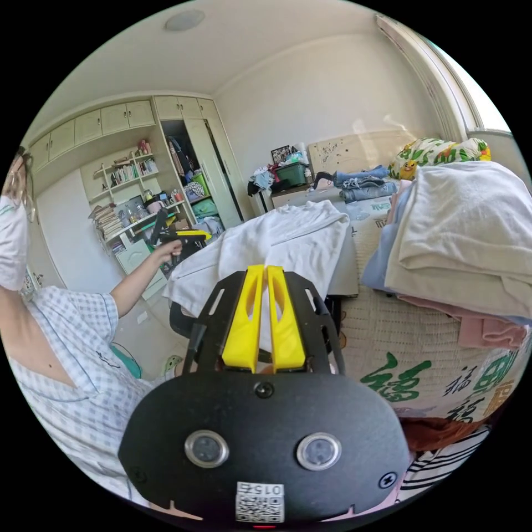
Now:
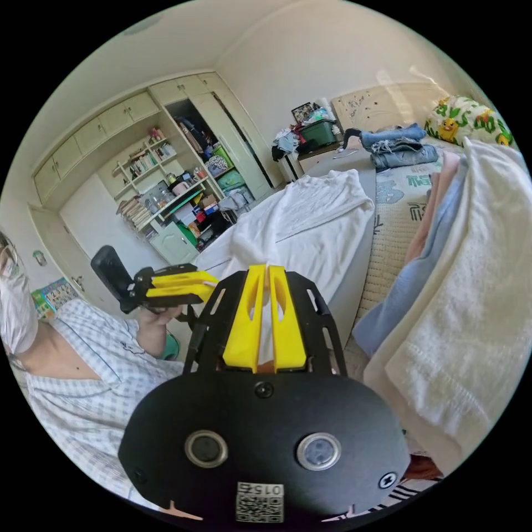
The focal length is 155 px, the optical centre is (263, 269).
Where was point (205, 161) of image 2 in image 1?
[184, 185]
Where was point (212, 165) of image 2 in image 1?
[190, 190]
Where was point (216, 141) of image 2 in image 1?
[198, 167]
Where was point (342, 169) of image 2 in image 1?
[317, 201]
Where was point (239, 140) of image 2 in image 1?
[218, 171]
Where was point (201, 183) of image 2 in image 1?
[176, 205]
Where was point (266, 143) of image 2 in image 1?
[242, 179]
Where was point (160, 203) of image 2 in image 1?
[133, 217]
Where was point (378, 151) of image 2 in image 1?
[348, 186]
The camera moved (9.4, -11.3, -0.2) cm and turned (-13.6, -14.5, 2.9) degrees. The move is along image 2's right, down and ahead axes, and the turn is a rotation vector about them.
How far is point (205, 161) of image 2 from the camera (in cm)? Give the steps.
Match in image 1: (184, 185)
Lens distortion: too large to triangulate
Depth by eye ~ 229.9 cm
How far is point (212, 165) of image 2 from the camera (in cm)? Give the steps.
Match in image 1: (190, 190)
Lens distortion: too large to triangulate
Depth by eye ~ 231.8 cm
